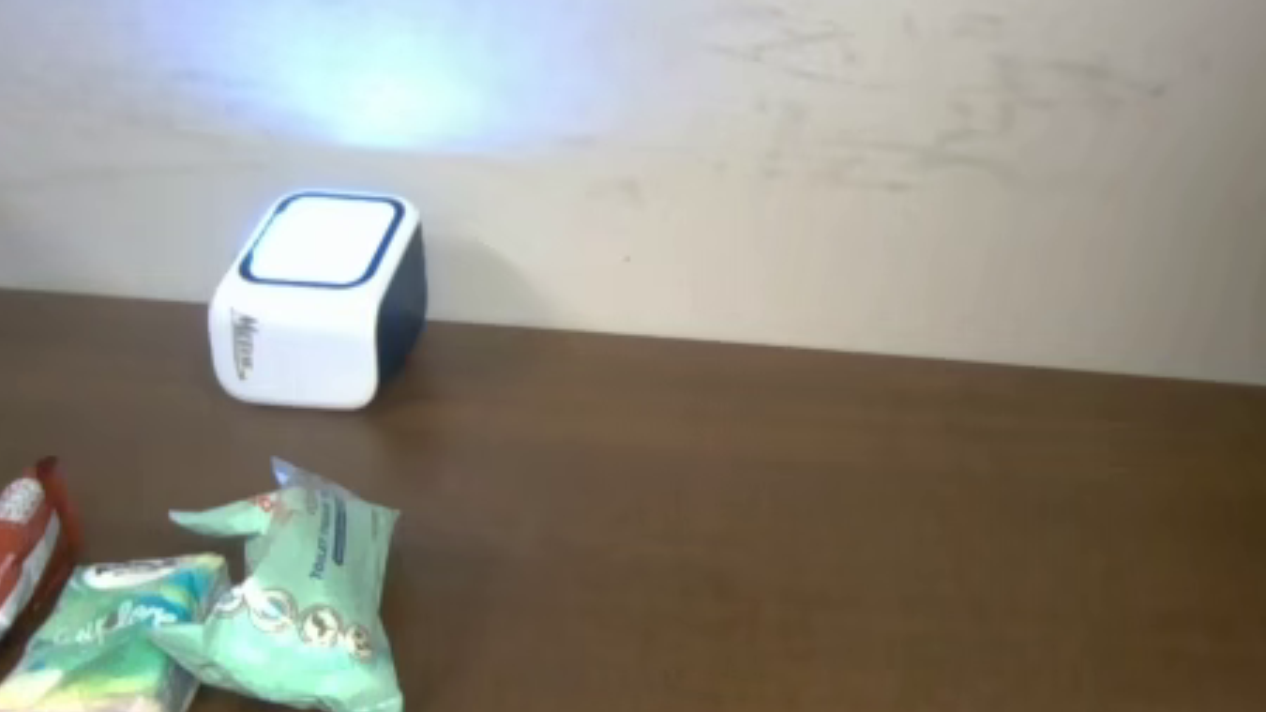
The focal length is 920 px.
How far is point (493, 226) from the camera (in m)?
0.597
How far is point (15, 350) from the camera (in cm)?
54.2
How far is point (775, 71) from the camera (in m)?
0.545
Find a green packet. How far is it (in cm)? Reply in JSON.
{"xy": [288, 648], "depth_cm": 29.7}
